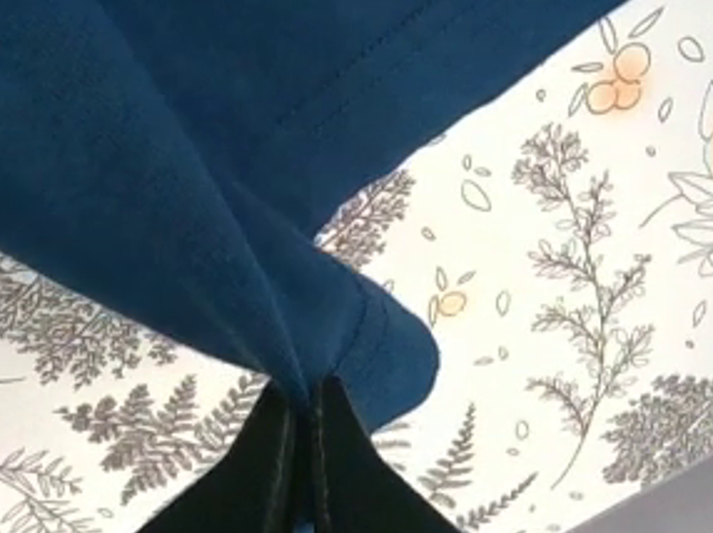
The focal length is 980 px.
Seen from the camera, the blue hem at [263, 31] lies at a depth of 19 cm.
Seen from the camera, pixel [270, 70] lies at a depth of 19 cm.
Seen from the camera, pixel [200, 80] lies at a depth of 19 cm.
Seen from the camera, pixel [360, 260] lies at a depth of 23 cm.
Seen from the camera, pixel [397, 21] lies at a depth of 19 cm.
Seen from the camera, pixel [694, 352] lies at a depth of 29 cm.
